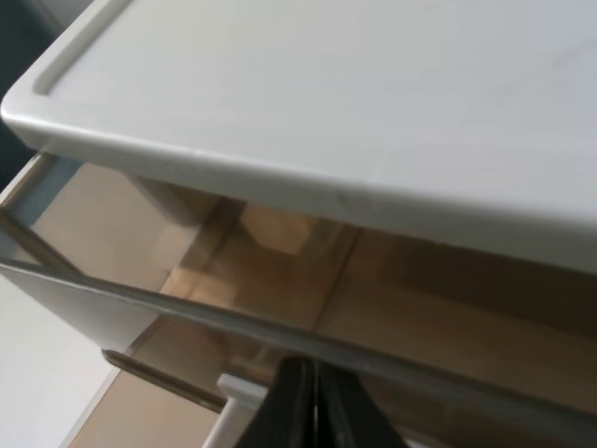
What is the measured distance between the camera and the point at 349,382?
0.101m

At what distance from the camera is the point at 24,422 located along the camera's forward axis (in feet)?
1.763

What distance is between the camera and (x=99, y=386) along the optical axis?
523mm

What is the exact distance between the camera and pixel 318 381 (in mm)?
103

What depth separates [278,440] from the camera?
8.4 centimetres

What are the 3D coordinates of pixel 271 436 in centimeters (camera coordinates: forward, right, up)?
(8.5, -0.4, -3.1)

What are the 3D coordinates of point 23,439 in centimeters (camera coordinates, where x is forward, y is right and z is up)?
(52.4, -24.5, -19.2)

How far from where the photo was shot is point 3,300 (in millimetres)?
677

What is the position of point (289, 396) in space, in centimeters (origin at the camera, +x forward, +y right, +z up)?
(9.6, -0.1, -2.8)

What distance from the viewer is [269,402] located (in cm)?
9.5

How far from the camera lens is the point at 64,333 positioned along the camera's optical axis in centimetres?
59.2

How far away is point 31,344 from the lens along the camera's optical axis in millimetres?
604
